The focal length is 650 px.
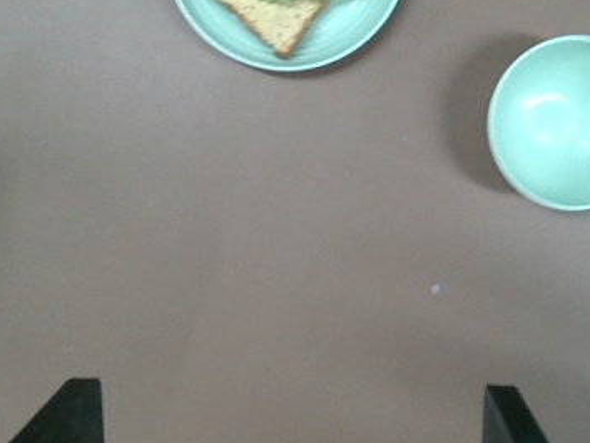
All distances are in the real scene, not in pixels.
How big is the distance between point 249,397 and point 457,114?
12.01 inches

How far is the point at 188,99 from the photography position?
0.56m

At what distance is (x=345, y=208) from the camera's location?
559mm

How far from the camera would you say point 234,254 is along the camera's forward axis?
1.869 ft

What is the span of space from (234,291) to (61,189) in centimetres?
17.5

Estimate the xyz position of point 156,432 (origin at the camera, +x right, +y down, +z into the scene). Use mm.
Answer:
(-122, 185, 593)

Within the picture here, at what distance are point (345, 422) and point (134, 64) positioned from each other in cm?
36.1

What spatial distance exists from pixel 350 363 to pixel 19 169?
13.12 inches

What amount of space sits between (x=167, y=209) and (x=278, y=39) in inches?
6.87

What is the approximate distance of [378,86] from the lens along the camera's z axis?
21.44 inches

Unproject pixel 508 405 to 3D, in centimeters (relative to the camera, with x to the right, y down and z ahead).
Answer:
(4.5, 3.9, 13.7)

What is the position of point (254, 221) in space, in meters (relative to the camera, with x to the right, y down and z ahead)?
(-0.034, -0.001, 0.565)

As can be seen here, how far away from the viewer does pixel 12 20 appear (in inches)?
21.96

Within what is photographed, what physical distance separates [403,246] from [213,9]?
25.8 centimetres

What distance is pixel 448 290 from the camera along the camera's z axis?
1.841 ft

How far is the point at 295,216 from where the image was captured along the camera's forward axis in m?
0.56

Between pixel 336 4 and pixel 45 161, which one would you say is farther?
pixel 45 161

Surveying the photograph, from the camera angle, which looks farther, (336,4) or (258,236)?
(258,236)

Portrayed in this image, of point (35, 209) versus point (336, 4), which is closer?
point (336, 4)

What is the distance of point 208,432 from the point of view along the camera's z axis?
0.59m

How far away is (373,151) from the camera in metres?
0.55
